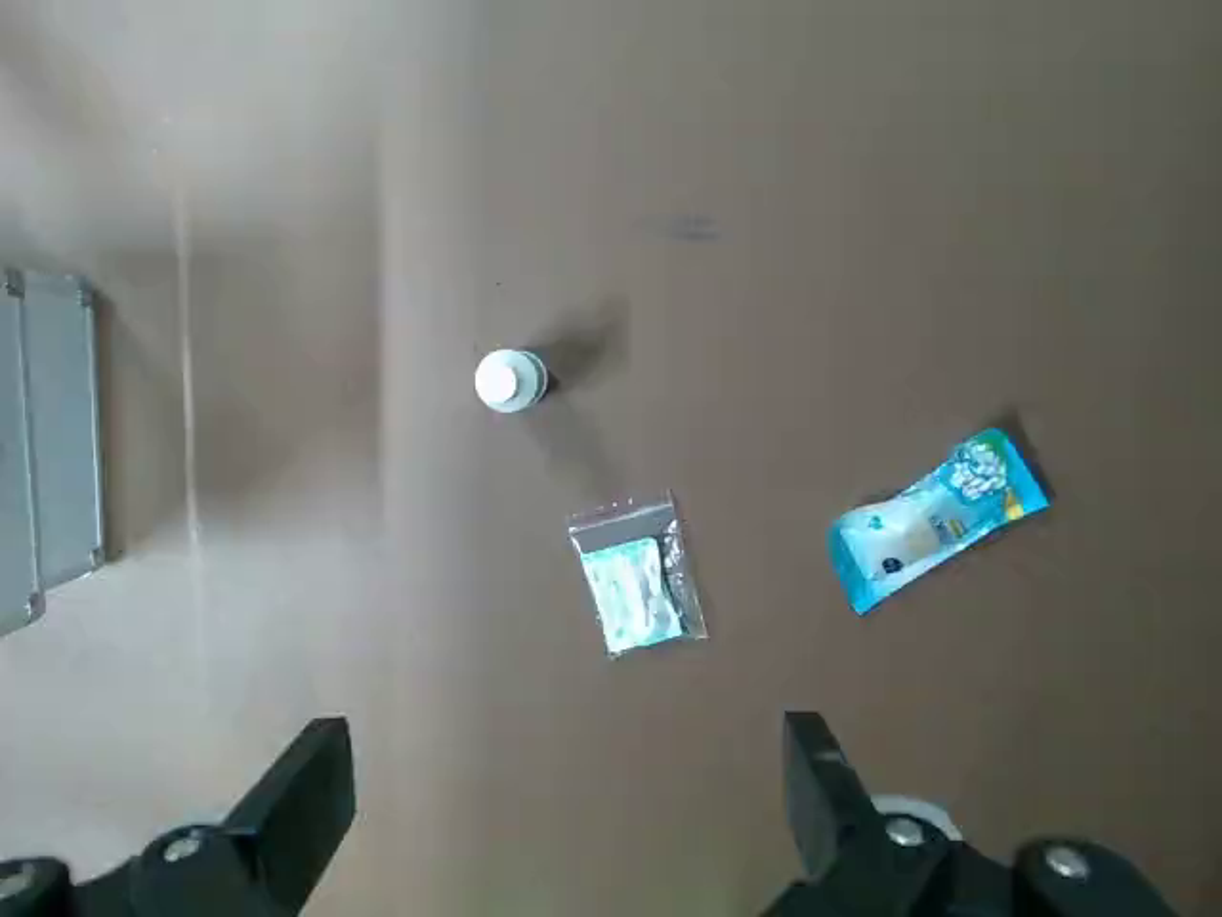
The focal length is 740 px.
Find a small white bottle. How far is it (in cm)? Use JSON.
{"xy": [510, 377], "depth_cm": 50.7}
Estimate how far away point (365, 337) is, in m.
0.604
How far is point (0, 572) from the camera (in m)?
0.524
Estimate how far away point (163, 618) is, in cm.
64.8
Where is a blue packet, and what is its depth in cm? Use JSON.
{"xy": [884, 543], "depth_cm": 59.7}
